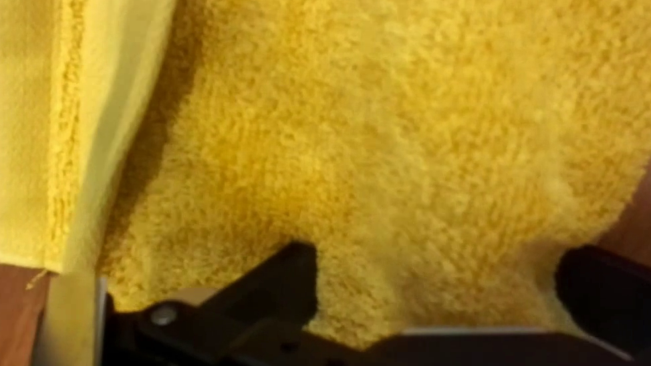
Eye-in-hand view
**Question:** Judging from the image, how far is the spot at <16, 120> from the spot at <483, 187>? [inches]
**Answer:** 4.7 inches

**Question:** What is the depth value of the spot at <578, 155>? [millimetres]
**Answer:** 114 millimetres

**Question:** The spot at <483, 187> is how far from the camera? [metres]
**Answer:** 0.115 metres

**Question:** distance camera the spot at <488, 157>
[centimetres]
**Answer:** 11.5 centimetres

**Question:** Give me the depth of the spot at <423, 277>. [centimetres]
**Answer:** 12.2 centimetres

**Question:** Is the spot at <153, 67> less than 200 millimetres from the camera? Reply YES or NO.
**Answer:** YES

